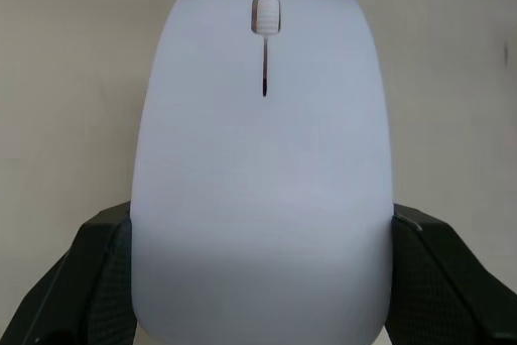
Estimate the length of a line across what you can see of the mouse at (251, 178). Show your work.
Physical size: about 5.4 cm
Opposite edges: (133, 178), (391, 178)
Size in pixels = 391 - 133 = 258 px
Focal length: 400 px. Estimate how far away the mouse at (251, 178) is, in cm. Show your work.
Depth = focal length * physical size / size in pixels = 400 * 5.4 / 258 = 8.4 cm
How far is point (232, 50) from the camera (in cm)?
9.5
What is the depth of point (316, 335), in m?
0.08
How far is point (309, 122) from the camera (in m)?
0.08
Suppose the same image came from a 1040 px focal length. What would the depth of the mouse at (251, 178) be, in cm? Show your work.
Depth = focal length * physical size / size in pixels = 1040 * 5.4 / 258 = 21.8 cm
